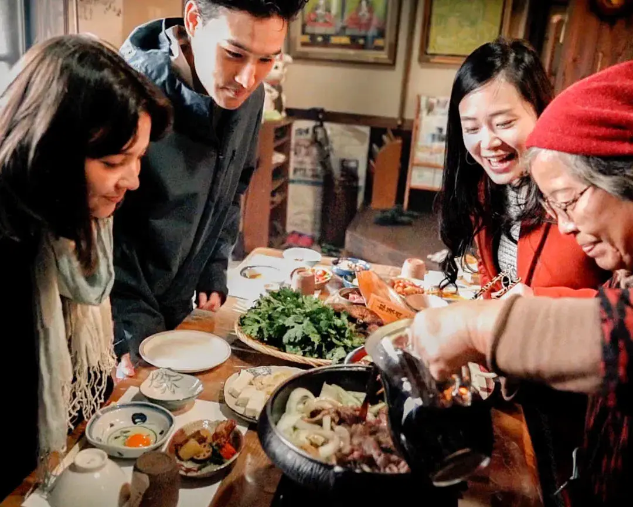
the green leafy vegetable at x=301, y=326 vs the black iron pot at x=303, y=460 depth delta (feet): 2
which farther the surface at x=23, y=311 or the surface at x=145, y=322: surface at x=145, y=322
farther one between the bamboo basket tray at x=276, y=351 and the surface at x=232, y=125: surface at x=232, y=125
the white ceramic plate at x=184, y=350 camera range (feet): 7
the surface at x=586, y=197 distance from lens (feet): 5
direct distance the white ceramic plate at x=184, y=350–the black iron pot at x=303, y=460 (feet): 2
